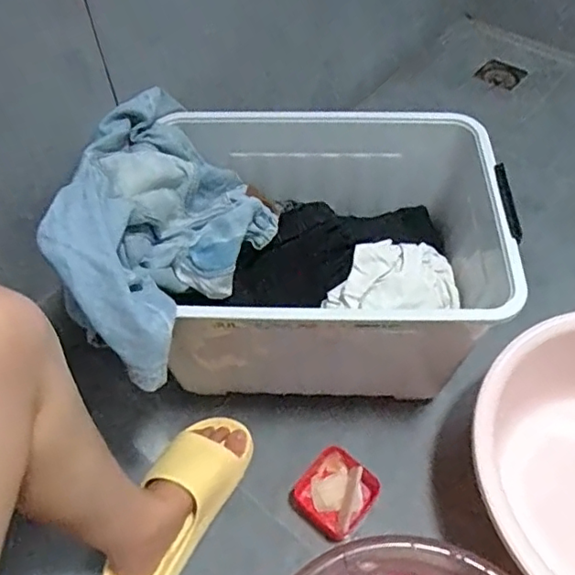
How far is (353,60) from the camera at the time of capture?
1156 millimetres

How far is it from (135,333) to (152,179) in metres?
0.193

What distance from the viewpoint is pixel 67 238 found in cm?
54.9

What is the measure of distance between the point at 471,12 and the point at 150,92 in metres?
0.826

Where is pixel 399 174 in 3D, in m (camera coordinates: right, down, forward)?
(0.158, -0.160, 0.814)

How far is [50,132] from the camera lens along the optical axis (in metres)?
0.827

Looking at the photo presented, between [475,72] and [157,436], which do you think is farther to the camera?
[475,72]

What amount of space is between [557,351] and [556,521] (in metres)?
0.330

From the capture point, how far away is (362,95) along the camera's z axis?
1216 mm

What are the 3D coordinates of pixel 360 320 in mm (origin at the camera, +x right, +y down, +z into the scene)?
(74, 33, 592)

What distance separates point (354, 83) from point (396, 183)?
449 mm

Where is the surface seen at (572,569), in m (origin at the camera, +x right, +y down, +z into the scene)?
(0.362, 0.357, 0.758)

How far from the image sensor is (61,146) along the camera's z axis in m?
0.864

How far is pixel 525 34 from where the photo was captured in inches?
50.21

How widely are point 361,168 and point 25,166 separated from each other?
1.605ft

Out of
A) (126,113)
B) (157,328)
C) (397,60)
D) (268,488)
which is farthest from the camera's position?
(397,60)

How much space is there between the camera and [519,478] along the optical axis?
0.810m

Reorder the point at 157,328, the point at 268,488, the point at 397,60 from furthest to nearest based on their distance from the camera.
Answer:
the point at 397,60 → the point at 268,488 → the point at 157,328

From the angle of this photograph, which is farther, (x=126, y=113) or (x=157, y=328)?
(x=126, y=113)

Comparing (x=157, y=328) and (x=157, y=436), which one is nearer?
(x=157, y=328)

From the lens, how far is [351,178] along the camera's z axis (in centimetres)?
82.8

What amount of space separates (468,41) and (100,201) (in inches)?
39.39

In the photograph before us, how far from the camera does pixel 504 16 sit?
1.242 metres
